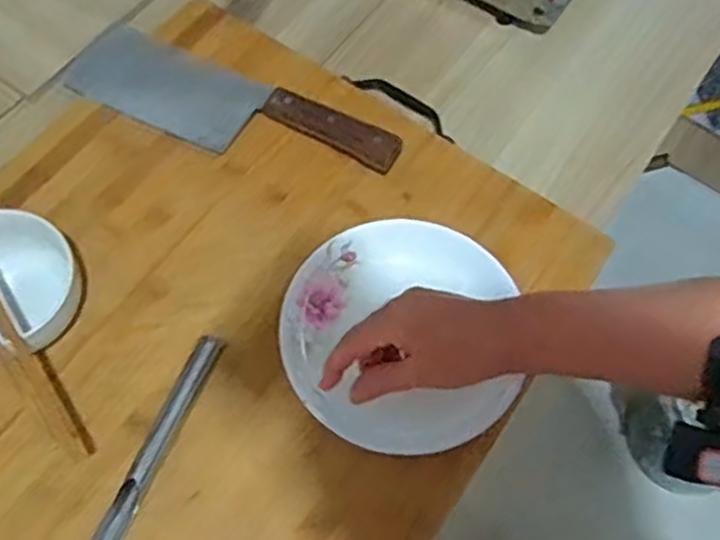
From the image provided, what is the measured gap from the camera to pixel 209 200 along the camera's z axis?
24.38 inches

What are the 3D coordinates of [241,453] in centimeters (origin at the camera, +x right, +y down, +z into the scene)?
(-8.2, 12.8, 54.0)

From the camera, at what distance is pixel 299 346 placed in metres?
0.548

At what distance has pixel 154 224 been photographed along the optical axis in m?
0.609

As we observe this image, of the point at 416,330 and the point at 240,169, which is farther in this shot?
the point at 240,169

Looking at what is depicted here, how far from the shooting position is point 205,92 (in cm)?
67.1

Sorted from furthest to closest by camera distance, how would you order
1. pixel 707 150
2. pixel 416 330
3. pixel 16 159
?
pixel 707 150
pixel 16 159
pixel 416 330

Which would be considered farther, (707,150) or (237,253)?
(707,150)

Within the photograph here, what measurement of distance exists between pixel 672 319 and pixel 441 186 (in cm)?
28.2

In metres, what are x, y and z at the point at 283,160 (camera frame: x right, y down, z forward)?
(-0.063, -0.090, 0.636)

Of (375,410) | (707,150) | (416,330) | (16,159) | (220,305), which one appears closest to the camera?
(416,330)

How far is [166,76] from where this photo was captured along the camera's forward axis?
0.682 metres

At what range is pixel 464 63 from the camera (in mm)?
783

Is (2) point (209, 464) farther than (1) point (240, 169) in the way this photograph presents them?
No

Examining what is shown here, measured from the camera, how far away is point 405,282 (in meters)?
0.580

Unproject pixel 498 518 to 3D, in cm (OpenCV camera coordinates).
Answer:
(21.5, 38.6, 120.3)

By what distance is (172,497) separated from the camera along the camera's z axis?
20.62 inches

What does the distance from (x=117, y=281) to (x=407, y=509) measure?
269 mm

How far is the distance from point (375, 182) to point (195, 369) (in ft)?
0.700

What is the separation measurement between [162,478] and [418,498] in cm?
17.4

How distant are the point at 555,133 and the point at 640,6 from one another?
20.4cm

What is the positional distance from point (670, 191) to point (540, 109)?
0.471 meters

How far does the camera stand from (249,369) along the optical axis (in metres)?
0.571
